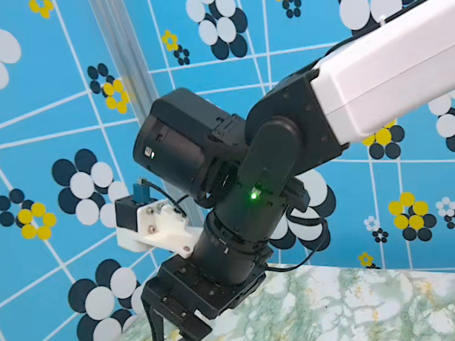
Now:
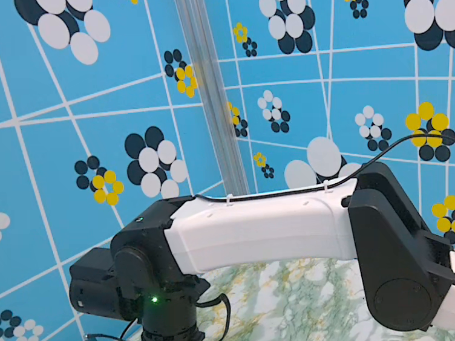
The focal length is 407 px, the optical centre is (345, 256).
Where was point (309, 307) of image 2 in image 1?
[271, 322]
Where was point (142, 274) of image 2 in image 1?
moved
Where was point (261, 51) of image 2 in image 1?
[194, 59]
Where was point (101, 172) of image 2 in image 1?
[28, 205]
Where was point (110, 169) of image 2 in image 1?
[37, 201]
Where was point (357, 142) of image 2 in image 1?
hidden
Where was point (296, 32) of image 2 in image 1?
[229, 37]
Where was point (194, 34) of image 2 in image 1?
[119, 46]
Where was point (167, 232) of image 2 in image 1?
moved
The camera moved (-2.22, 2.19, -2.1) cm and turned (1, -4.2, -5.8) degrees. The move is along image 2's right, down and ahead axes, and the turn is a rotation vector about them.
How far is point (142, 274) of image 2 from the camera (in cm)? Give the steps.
Same point in image 1: it moved, so can't triangulate
Depth ≈ 37.6 cm
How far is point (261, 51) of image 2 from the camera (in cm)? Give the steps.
Same point in image 1: (194, 59)
Lens distortion: small, but non-square pixels can throw off triangulation
Depth ≈ 76.7 cm
